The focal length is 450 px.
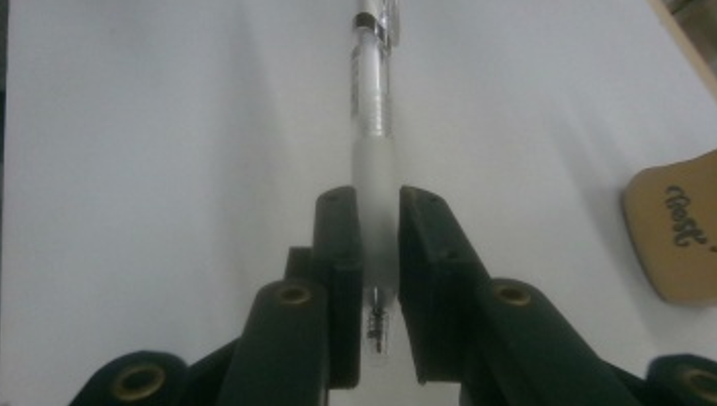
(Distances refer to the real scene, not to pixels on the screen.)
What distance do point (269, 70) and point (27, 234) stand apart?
0.12 meters

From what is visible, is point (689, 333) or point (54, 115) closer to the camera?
point (54, 115)

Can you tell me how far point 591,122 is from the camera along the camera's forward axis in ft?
0.97

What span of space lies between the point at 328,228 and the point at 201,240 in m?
0.09

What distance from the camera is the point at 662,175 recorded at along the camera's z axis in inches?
9.68

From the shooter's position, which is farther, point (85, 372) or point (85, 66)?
point (85, 66)

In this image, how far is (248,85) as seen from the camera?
0.639 feet

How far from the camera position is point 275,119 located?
0.19 metres

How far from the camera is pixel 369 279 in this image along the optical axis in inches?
3.39

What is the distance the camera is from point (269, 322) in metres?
0.06

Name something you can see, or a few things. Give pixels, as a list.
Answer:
- clear pen (373, 101)

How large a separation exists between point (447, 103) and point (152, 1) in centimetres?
15.5

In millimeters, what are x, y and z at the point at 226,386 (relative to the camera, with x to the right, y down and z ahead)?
(-15, 21, 51)

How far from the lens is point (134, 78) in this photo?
17.2cm

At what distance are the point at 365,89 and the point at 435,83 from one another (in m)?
0.16

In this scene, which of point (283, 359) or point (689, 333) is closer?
point (283, 359)

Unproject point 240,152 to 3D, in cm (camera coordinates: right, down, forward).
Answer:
(-4.8, -2.0, 17.8)

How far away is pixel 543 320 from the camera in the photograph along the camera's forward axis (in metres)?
0.07
